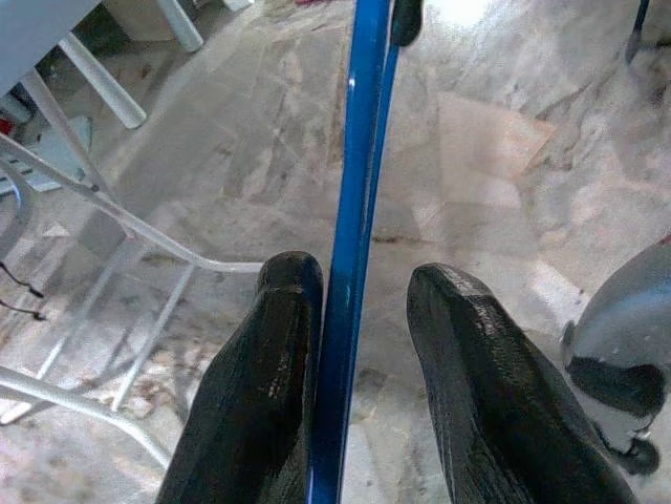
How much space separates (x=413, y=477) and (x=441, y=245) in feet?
1.492

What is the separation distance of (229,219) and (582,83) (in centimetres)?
95.5

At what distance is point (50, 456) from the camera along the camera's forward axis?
88.8 cm

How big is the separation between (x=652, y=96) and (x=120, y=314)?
1363 mm

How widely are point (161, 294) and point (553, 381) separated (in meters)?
1.085

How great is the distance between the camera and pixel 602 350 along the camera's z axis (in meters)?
0.381

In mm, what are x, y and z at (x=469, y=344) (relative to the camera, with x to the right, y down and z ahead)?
(20, 15, 66)

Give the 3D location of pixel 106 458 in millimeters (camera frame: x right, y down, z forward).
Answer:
(-472, 418, 856)

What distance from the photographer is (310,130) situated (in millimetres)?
1216

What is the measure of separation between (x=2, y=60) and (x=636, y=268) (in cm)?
48.7

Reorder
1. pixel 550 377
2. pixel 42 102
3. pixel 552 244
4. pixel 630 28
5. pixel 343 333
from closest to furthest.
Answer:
pixel 550 377
pixel 343 333
pixel 42 102
pixel 552 244
pixel 630 28

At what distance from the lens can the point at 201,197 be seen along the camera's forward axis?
1.181m

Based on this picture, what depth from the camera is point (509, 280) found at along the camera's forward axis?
848 mm

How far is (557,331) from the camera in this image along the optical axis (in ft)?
2.562

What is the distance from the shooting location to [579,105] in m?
1.023

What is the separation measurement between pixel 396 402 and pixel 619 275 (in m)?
0.519

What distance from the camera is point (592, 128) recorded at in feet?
3.215

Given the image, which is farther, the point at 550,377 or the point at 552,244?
the point at 552,244

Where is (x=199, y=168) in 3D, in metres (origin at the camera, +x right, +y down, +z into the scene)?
(-0.413, -0.243, 1.251)

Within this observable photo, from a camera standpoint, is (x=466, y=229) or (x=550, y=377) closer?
(x=550, y=377)

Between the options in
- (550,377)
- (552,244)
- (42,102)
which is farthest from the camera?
(552,244)

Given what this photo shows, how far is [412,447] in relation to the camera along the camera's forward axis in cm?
73.8

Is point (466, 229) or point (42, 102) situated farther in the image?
point (466, 229)
